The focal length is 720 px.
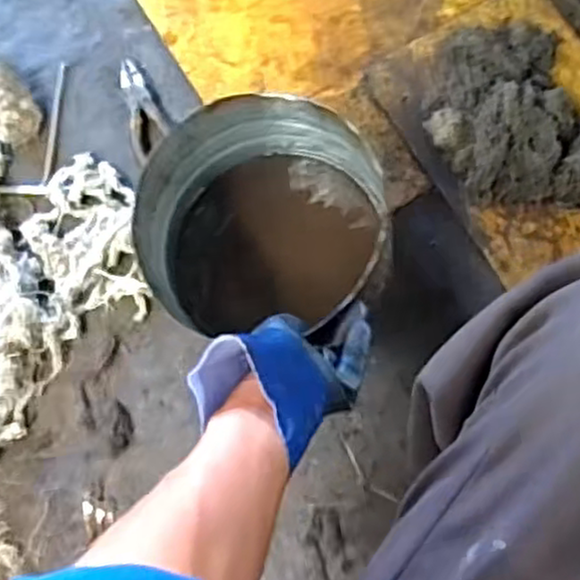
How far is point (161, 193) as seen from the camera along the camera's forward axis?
805 millimetres

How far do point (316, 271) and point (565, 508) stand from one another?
24.37 inches

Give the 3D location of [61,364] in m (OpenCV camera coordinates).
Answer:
(-0.259, 0.086, 0.879)

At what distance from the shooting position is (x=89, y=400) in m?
0.860

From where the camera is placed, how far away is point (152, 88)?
948 millimetres

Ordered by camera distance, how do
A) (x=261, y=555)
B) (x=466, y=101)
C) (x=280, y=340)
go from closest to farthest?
(x=261, y=555), (x=280, y=340), (x=466, y=101)

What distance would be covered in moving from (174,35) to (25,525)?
2.017ft

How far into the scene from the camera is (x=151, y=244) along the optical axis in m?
0.797

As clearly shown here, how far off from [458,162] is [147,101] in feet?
1.315

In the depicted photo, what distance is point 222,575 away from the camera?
421 millimetres

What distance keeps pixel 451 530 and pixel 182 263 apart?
622 mm

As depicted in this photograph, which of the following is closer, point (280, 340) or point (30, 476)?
point (280, 340)

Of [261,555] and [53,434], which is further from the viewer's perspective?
[53,434]

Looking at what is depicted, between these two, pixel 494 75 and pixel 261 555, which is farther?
pixel 494 75

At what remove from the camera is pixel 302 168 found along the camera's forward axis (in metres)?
0.875

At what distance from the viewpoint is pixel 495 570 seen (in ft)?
0.973

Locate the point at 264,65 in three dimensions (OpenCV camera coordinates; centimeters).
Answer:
(-3.0, -28.9, 93.9)

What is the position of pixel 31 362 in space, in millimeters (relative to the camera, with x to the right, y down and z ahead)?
(-289, 82, 872)

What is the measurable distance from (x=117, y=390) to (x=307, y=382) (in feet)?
1.126

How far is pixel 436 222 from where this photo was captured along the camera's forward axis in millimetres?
847

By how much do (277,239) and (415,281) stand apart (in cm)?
18.1

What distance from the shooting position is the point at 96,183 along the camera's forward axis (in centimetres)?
90.7

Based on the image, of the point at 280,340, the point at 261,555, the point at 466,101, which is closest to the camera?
the point at 261,555
